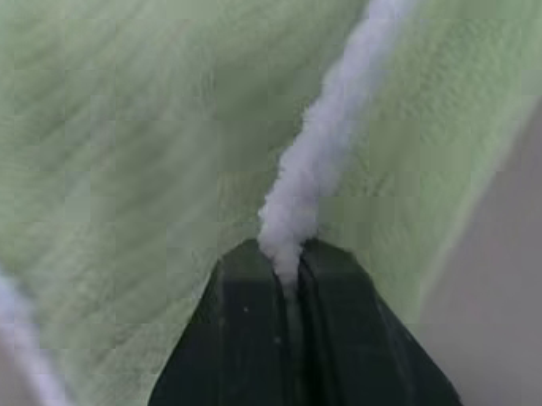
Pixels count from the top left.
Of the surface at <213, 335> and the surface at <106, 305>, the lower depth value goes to the surface at <213, 335>.
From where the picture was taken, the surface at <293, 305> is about 8.1 centimeters away.
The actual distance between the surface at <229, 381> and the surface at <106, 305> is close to 5.3 centimeters.
